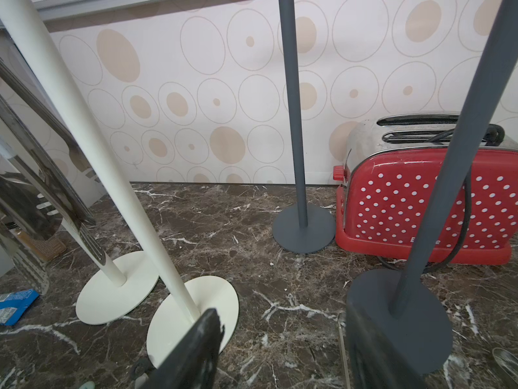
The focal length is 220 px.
Q1. Does the red polka-dot toaster appear on the right-hand side relative to the gripper?
A. Yes
B. No
A1. A

Q2. how far ahead along the gripper direction is the red polka-dot toaster
A. 5.0in
B. 15.7in
C. 8.8in
D. 27.9in
A2. C

